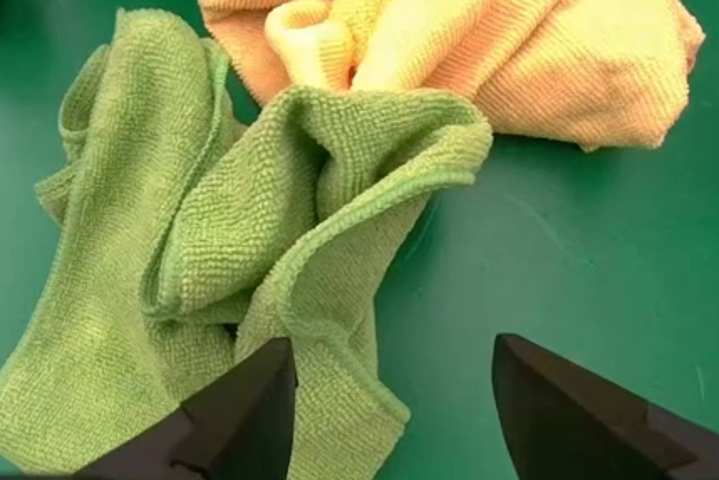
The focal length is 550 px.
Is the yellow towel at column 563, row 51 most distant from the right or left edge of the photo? left
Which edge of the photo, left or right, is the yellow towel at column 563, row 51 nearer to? right
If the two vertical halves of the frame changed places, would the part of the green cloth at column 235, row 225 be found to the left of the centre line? no
